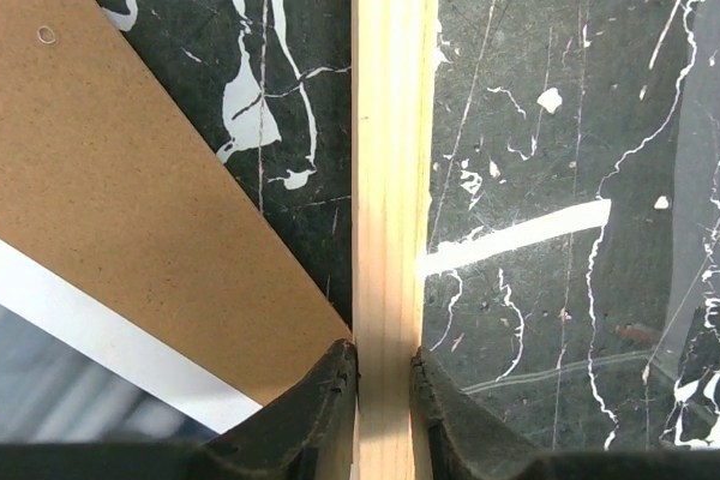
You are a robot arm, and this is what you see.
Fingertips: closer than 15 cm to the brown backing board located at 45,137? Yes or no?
Yes
